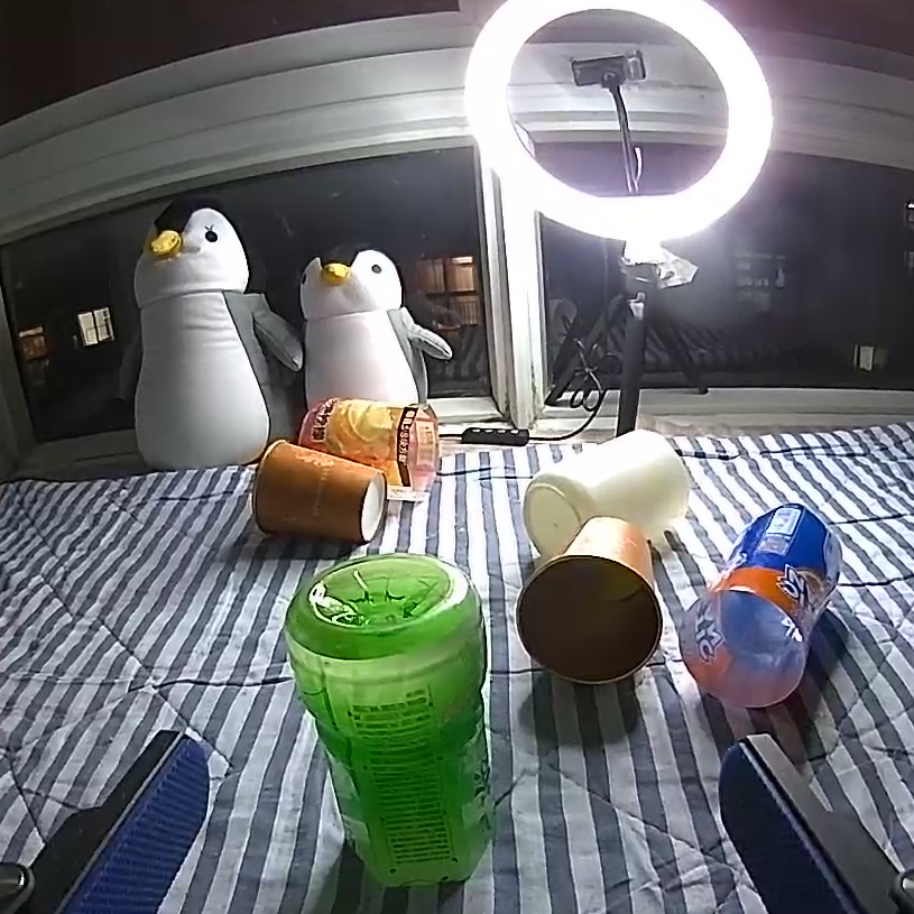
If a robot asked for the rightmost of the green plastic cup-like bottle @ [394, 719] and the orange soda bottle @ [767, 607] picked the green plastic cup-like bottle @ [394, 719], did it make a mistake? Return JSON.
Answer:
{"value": "yes"}
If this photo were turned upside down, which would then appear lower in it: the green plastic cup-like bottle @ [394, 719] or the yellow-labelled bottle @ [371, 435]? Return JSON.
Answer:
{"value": "the yellow-labelled bottle"}
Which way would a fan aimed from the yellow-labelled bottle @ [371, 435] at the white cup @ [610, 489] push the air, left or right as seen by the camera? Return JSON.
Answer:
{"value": "right"}
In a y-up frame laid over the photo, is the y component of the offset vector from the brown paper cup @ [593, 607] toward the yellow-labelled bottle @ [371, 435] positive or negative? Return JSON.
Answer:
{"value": "positive"}
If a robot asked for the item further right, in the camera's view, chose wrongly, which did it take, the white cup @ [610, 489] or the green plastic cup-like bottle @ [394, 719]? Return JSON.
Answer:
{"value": "the green plastic cup-like bottle"}
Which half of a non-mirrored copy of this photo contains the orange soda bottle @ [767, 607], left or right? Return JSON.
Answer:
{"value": "right"}
